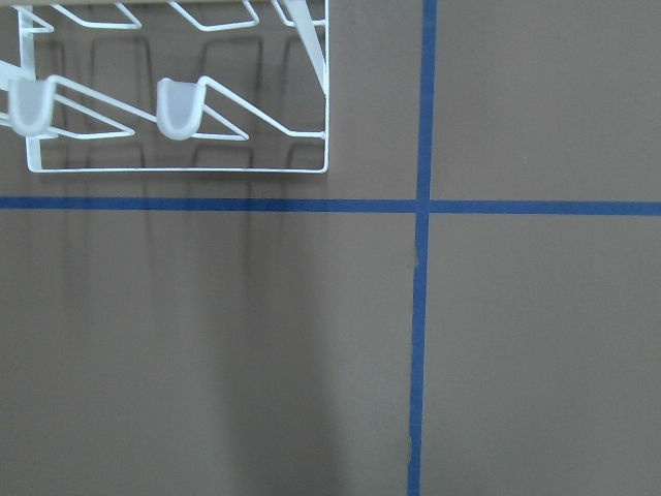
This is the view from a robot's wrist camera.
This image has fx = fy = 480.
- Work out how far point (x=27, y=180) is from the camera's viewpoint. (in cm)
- 37.4 centimeters
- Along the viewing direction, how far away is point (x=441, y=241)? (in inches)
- 14.0 inches
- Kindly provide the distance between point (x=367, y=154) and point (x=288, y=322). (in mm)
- 142 millimeters
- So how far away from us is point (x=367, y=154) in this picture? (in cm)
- 35.3 centimeters
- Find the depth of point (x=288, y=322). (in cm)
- 37.2 centimeters
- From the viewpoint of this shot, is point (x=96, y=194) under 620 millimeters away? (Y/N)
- Y
